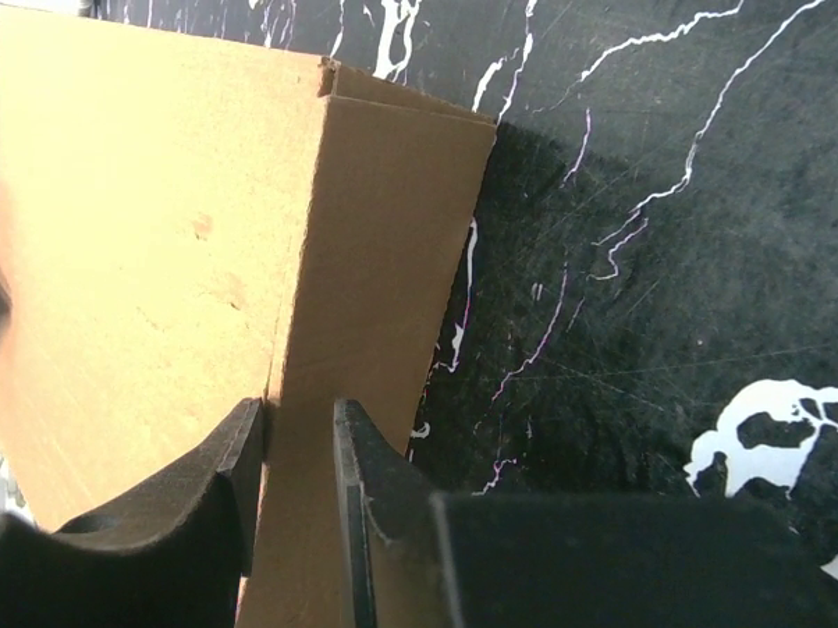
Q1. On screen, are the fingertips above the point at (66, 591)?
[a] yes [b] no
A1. a

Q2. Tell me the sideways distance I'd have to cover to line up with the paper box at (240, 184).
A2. 1.4 cm left.

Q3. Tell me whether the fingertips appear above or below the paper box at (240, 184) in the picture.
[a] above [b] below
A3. b

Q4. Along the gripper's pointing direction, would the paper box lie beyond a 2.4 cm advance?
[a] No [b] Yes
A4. b

